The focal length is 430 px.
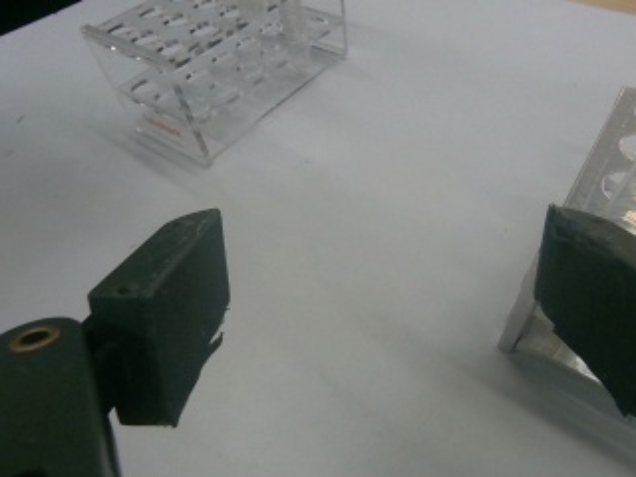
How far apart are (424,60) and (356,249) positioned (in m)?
0.19

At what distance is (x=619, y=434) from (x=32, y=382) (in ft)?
0.63

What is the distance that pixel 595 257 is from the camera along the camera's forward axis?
7.6cm

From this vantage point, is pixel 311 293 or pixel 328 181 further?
pixel 328 181

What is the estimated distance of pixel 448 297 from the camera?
0.20 metres

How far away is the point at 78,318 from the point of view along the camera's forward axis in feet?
0.74

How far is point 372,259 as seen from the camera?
0.737ft

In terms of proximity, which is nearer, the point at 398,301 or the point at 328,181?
the point at 398,301

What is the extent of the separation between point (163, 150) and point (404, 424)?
0.23 m

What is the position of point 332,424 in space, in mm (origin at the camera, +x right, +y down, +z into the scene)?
(6, 76, 177)

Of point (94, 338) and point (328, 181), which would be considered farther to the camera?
point (328, 181)

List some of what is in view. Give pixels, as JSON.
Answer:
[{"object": "clear rack", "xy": [219, 82]}]

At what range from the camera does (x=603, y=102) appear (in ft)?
0.91

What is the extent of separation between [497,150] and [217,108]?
0.18 metres

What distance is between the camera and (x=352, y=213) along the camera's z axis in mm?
246

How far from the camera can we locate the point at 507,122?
27.6 centimetres

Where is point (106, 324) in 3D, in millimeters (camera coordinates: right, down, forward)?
(-33, 14, 71)

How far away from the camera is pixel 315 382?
0.19 m
